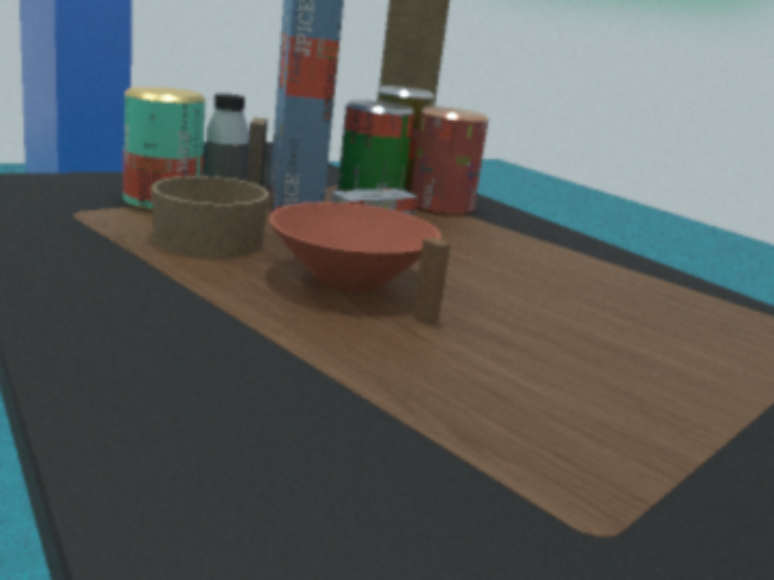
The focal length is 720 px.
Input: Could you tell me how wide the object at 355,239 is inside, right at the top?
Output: 12.5 centimetres
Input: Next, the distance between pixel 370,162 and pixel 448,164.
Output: 8.4 centimetres
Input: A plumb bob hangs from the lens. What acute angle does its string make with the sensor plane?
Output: 21 degrees
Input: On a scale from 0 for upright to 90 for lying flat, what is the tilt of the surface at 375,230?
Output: 41 degrees
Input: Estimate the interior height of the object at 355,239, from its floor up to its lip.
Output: 4.3 centimetres
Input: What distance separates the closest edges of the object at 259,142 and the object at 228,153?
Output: 1.7 centimetres
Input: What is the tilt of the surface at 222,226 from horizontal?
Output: 87 degrees
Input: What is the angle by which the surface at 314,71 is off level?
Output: 90 degrees
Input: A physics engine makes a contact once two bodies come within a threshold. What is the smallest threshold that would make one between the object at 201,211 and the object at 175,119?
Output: 3.3 centimetres
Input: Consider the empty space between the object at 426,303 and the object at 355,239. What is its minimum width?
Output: 0.9 centimetres
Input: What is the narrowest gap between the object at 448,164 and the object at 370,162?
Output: 1.0 centimetres
